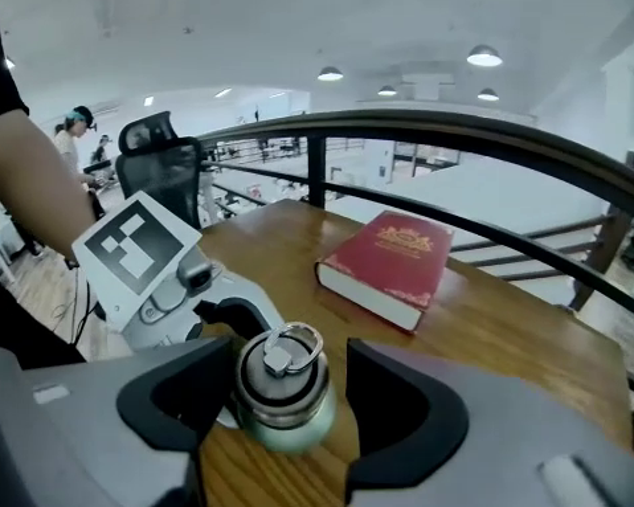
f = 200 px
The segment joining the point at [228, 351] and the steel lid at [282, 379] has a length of 0.03 m.
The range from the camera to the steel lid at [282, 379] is 0.09 m.
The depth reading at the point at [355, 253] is 0.33 m.
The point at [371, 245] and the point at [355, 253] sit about 0.04 m from each other.
